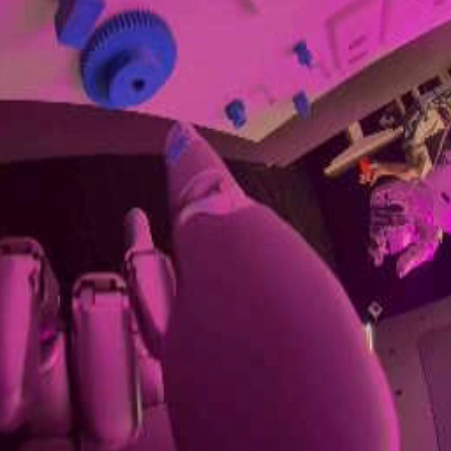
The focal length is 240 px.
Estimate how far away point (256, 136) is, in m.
0.37
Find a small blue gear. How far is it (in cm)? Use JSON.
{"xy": [129, 57], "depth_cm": 10.8}
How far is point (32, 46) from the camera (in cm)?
8.4
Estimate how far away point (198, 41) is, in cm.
13.9
